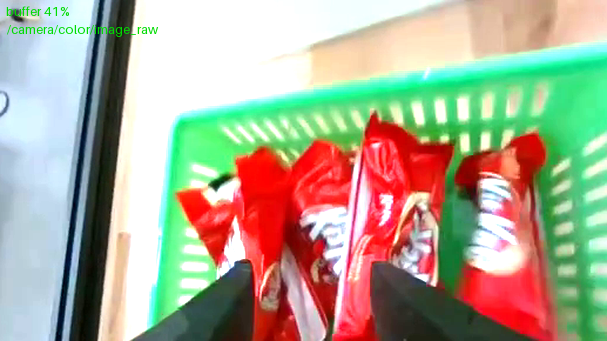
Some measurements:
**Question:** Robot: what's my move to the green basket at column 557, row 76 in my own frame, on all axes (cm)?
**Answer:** Along the gripper's own axes, the green basket at column 557, row 76 is offset from the fingertips by 6.5 centimeters right, 5.4 centimeters up and 1.1 centimeters forward.

